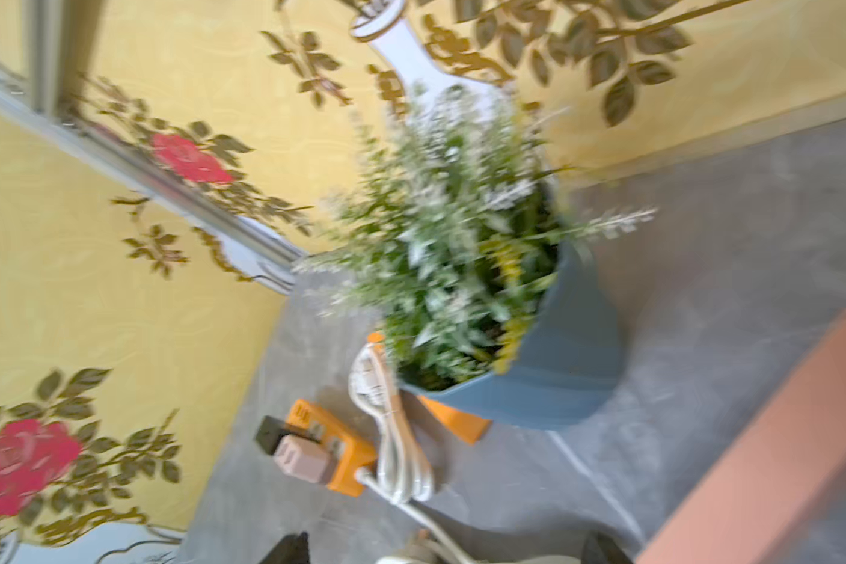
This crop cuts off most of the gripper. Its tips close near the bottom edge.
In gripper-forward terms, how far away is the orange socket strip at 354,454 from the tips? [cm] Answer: Around 23.7cm.
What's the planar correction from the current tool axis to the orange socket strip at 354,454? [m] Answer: 0.080m to the left / 0.193m down.
